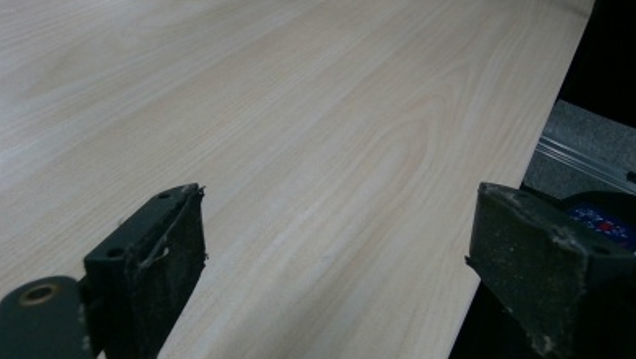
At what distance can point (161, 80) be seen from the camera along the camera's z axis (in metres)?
0.207

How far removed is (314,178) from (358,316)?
0.068 meters

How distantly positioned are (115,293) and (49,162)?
5.56 inches

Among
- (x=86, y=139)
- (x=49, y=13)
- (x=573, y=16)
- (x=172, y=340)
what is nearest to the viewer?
(x=172, y=340)

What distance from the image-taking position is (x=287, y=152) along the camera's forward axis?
0.593 feet

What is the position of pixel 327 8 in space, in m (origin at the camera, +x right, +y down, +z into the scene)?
(0.008, -0.145, 0.294)

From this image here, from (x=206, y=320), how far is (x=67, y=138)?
0.395ft

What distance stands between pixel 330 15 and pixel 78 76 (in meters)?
0.190

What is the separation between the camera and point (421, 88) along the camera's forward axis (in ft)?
0.765

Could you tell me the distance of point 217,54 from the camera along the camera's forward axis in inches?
9.11

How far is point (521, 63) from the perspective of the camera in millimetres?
271

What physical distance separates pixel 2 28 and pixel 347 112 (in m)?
0.235

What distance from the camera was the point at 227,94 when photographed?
20.5cm

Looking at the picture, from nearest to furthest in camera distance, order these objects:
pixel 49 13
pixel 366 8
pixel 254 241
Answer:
pixel 254 241
pixel 49 13
pixel 366 8

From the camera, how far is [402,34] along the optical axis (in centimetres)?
27.9

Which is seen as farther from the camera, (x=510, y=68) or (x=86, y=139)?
(x=510, y=68)

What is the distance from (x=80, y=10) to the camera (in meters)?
0.248

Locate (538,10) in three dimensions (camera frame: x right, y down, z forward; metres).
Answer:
(0.212, -0.163, 0.339)

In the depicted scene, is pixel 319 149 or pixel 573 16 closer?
pixel 319 149

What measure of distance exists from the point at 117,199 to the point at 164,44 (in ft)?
0.426

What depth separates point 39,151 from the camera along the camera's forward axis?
0.534ft

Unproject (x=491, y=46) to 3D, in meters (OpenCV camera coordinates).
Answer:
(0.140, -0.108, 0.284)

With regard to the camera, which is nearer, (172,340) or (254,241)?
(172,340)
